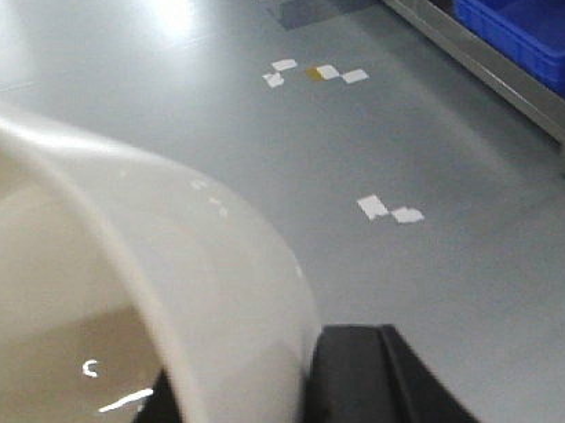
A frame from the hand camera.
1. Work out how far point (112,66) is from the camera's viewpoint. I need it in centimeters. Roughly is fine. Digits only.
200
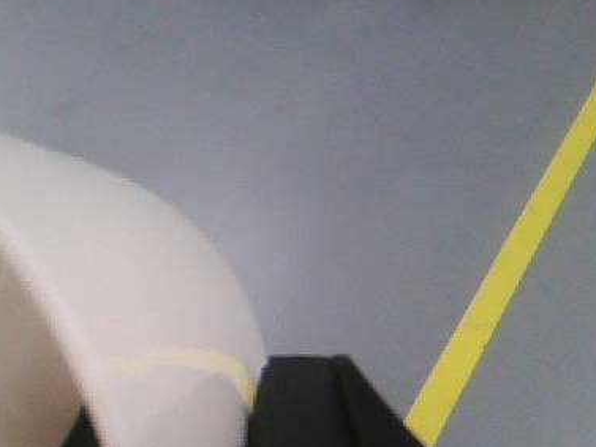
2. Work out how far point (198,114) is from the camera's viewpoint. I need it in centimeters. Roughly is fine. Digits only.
173
